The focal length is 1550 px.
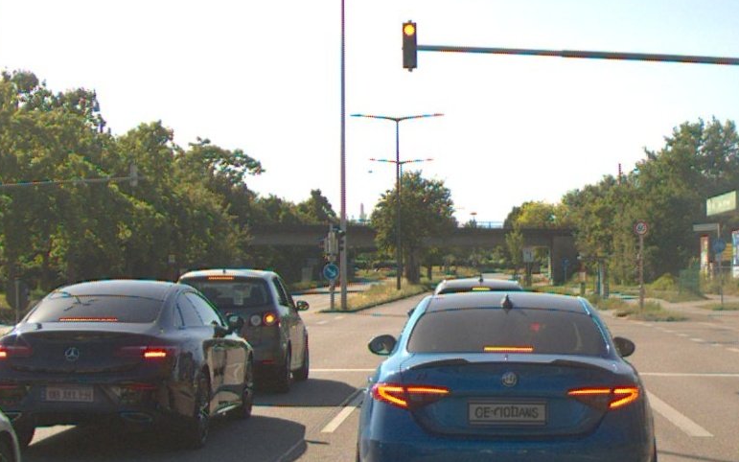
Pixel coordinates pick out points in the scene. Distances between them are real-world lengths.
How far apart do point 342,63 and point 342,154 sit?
12.1ft

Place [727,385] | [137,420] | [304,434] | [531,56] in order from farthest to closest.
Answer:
[531,56]
[727,385]
[304,434]
[137,420]

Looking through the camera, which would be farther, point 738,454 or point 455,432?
point 738,454

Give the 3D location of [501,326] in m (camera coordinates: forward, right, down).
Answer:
(9.57, 0.82, 0.56)

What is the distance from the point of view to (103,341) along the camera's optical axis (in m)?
13.3

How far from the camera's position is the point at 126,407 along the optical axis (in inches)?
517

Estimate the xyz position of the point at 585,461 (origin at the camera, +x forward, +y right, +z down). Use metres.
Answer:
(8.84, 1.24, 1.27)

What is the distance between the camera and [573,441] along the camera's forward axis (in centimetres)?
883

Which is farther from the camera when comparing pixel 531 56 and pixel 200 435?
pixel 531 56

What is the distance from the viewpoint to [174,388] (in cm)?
1333

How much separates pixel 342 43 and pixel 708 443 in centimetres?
5312

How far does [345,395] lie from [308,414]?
2909 millimetres

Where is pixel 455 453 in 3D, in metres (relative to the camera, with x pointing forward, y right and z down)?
(8.89, 0.50, 1.23)

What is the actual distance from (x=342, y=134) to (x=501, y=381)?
2269 inches

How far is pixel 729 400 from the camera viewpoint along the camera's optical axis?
1987cm

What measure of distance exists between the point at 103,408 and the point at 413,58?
16811mm

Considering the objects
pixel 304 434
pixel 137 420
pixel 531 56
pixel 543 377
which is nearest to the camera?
pixel 543 377

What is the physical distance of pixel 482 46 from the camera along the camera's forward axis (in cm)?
2937

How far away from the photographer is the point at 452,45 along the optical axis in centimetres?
2926

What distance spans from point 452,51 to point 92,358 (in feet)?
55.7

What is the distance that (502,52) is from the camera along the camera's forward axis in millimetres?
29139

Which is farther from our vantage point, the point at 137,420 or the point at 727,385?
the point at 727,385

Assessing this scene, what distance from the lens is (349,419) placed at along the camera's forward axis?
16.8 meters
